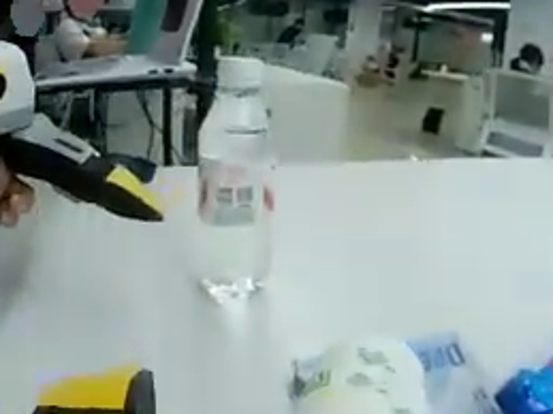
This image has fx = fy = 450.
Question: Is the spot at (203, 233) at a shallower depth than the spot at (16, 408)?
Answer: No

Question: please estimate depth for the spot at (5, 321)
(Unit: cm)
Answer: 28.5 cm

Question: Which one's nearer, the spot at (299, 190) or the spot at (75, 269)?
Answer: The spot at (75, 269)

